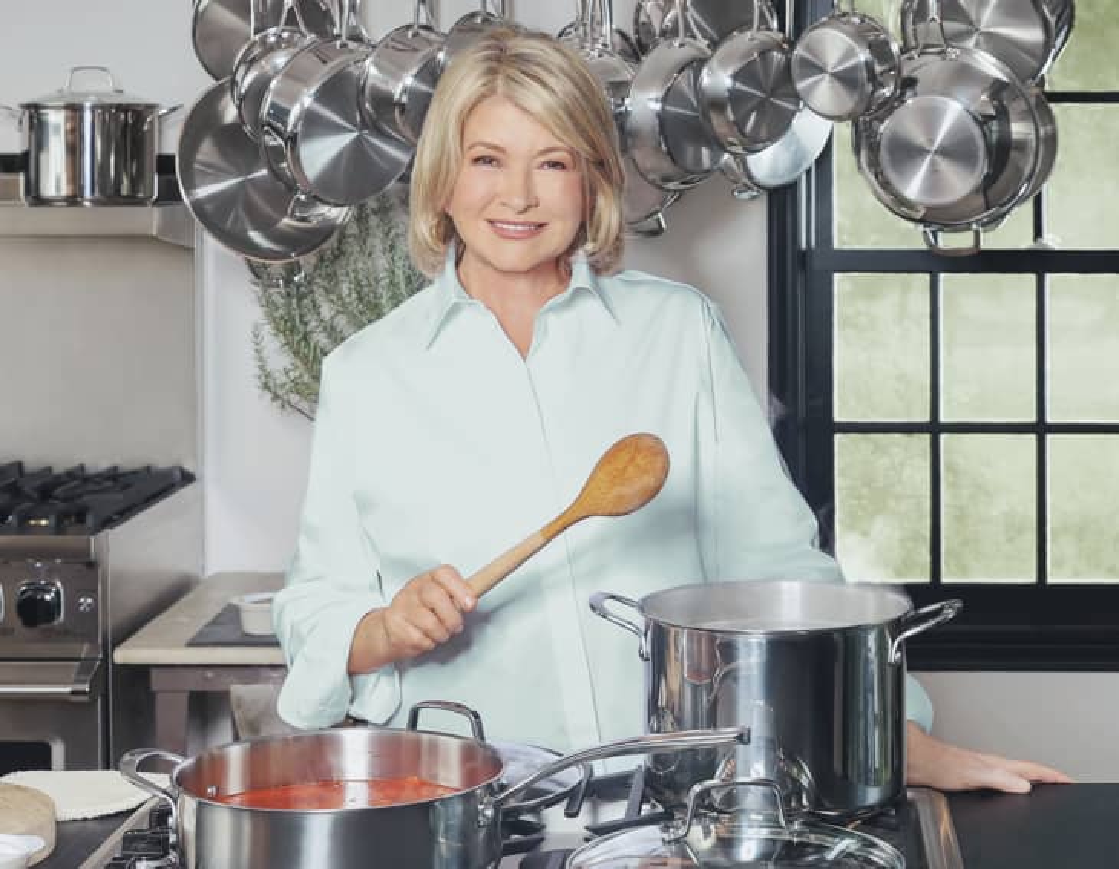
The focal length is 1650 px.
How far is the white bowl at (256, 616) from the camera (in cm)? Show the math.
Edges: (256, 592), (256, 636)
Actual span ≈ 7.1 cm
Span in the image = 636 - 592 = 44 px
Depth = focal length * actual span / span in the image = 1650 * 7.1 / 44 = 266.2 cm
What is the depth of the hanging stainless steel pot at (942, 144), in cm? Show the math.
Edges: (1011, 75), (897, 217)
Actual span ≈ 23.6 cm
Span in the image = sqrt((1011 - 897)^2 + (217 - 75)^2) = 182 px
Depth = focal length * actual span / span in the image = 1650 * 23.6 / 182 = 214.0 cm
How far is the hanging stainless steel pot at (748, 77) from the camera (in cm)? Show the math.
Edges: (754, 0), (779, 140)
Actual span ≈ 20.9 cm
Span in the image = sqrt((779 - 754)^2 + (140 - 0)^2) = 142 px
Depth = focal length * actual span / span in the image = 1650 * 20.9 / 142 = 242.9 cm
